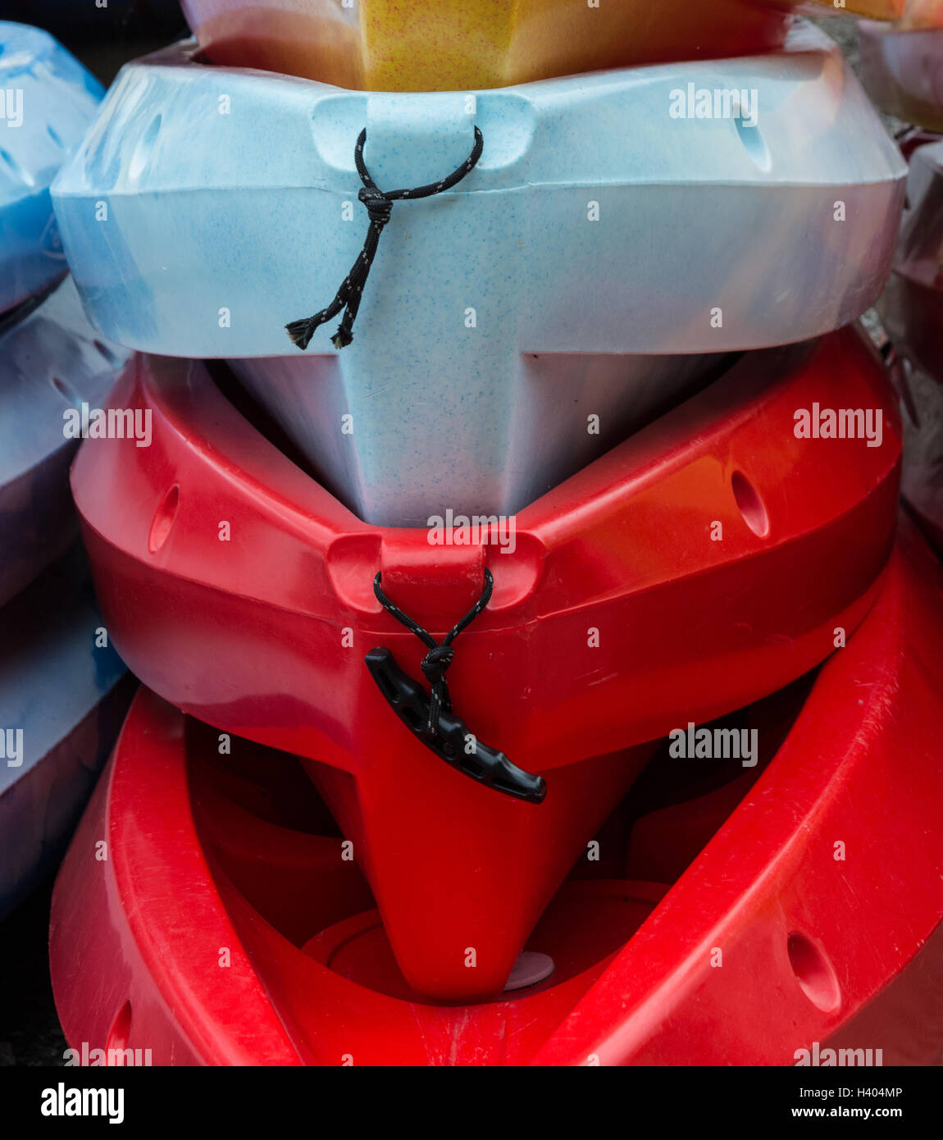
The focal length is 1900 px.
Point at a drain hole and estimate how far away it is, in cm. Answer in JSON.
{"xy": [813, 973], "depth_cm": 104.7}
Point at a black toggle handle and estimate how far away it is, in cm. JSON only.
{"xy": [449, 733], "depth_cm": 102.0}
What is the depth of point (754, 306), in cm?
110.7
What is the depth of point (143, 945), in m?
1.073
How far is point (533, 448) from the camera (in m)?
1.106
